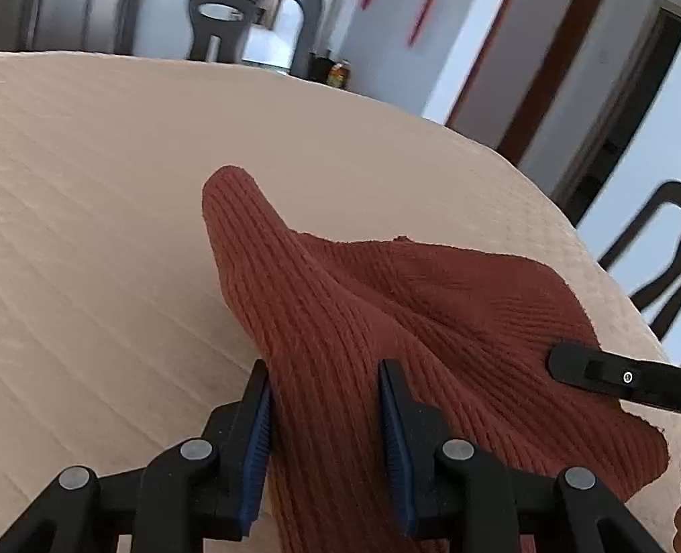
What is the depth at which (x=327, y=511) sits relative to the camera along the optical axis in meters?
0.094

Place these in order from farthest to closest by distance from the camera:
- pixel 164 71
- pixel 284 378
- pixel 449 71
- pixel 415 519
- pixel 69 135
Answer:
pixel 449 71
pixel 164 71
pixel 69 135
pixel 284 378
pixel 415 519

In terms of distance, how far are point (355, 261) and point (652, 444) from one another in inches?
7.24

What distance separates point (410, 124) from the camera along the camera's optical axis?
618 mm

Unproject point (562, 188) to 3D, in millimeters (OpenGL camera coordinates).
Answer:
(1608, 623, -2633)

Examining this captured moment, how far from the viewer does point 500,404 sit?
0.524ft

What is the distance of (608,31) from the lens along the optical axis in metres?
1.997

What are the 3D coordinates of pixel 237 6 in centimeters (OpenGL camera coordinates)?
(-18.9, 50.5, -63.8)

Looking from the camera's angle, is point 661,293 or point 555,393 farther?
point 661,293

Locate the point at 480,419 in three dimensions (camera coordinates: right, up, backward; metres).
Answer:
(0.051, -0.052, -0.139)

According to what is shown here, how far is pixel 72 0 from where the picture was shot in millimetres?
652

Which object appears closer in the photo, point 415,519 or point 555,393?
point 415,519

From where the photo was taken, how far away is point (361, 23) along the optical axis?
2.820 meters

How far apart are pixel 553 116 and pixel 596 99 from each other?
0.367m

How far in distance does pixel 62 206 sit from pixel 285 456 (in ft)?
0.782

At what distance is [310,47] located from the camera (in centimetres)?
73.4

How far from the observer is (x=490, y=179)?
563 millimetres

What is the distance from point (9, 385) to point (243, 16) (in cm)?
74.9

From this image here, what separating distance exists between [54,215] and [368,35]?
10.233ft

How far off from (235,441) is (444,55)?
8.113ft

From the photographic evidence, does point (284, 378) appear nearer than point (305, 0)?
Yes

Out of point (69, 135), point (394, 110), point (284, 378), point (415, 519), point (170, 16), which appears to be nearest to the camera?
point (415, 519)

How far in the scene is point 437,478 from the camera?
0.078 metres
